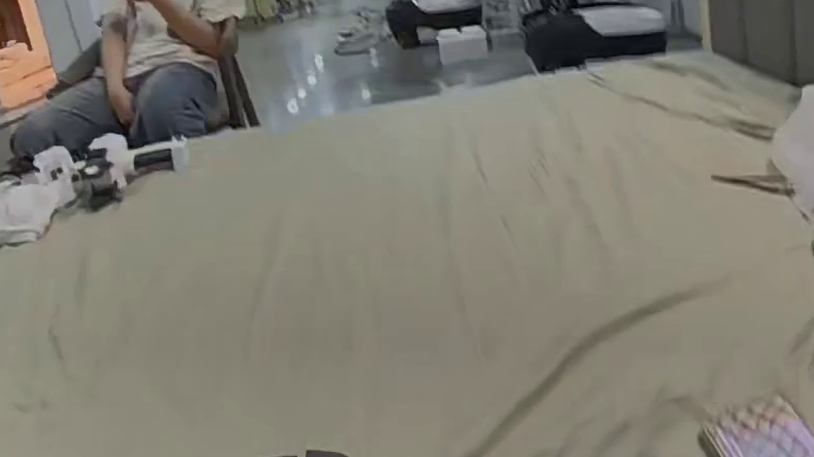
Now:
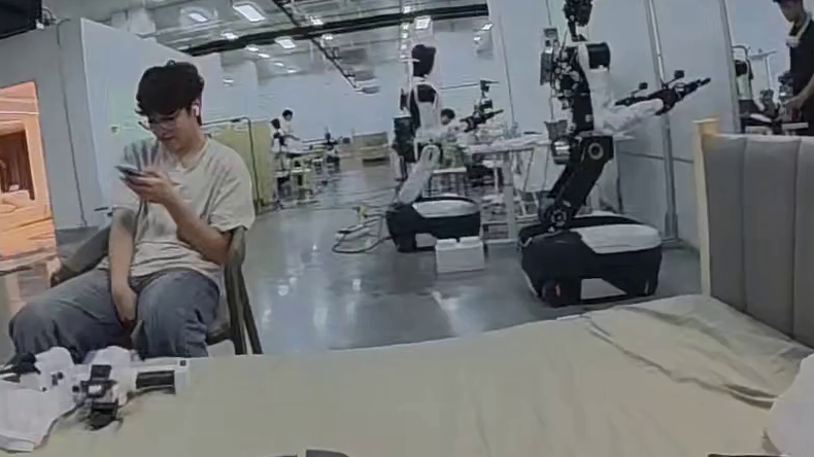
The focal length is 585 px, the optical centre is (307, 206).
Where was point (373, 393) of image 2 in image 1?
[368, 142]
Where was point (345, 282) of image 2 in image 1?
[349, 81]
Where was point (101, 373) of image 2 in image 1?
[97, 155]
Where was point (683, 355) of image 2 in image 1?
[684, 97]
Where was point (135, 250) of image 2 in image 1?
[128, 52]
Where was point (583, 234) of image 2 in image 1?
[586, 15]
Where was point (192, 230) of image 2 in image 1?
[182, 24]
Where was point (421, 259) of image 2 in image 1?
[425, 54]
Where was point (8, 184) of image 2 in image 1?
[4, 41]
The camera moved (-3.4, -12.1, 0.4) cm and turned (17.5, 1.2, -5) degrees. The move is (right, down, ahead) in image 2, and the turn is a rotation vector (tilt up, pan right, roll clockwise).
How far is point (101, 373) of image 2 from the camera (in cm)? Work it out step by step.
Same point in image 1: (97, 155)
Lens distortion: too large to triangulate
Estimated depth ≈ 101.1 cm
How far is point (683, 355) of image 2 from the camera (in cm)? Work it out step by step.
Same point in image 1: (684, 97)
Lens distortion: too large to triangulate
Estimated depth ≈ 84.9 cm
